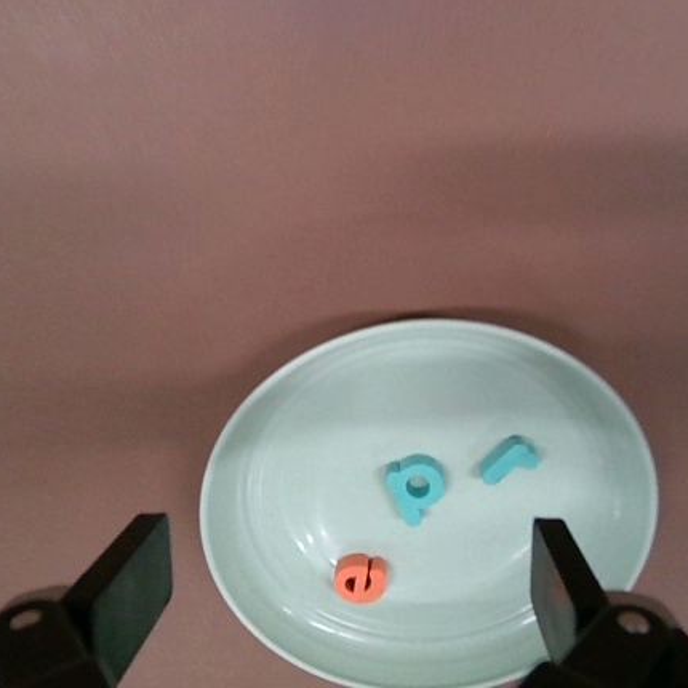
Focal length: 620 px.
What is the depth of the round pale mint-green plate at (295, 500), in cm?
26.8
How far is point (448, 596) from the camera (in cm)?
31.1
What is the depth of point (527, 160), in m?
0.243
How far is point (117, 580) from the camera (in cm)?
12.1
